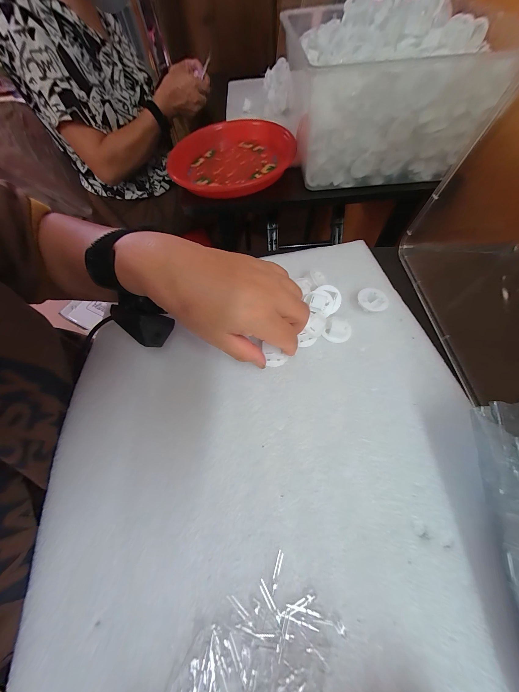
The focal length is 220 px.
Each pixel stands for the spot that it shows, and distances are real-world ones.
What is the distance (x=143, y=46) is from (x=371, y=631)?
5.060 feet

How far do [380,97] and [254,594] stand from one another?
0.521 meters

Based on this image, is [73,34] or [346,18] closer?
[346,18]

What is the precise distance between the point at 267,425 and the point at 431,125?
0.459 meters

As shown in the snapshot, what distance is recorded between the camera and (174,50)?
2.953ft

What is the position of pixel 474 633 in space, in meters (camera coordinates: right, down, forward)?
(0.135, 0.180, 0.140)

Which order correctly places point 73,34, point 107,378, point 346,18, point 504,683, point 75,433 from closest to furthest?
point 504,683
point 75,433
point 107,378
point 346,18
point 73,34

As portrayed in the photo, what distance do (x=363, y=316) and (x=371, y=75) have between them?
281 mm

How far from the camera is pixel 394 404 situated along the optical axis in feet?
0.686

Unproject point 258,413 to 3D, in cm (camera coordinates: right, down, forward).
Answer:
(-0.1, 6.4, 21.2)

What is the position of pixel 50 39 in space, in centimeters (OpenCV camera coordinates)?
(-37.7, -55.2, 40.1)

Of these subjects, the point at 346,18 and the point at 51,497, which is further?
the point at 346,18

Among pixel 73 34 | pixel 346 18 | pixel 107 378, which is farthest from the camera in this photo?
pixel 73 34

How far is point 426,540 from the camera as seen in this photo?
0.163m

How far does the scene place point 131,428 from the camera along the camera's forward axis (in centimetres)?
20.9

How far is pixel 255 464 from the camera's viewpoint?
0.191 m

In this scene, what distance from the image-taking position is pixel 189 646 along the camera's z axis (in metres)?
0.142

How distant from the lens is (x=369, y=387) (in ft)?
0.718

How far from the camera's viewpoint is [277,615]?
5.76 inches

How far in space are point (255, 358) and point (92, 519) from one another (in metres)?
0.179

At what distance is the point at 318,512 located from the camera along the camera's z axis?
0.567 ft

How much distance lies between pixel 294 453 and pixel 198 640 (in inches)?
5.07

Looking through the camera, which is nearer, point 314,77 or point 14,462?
point 14,462
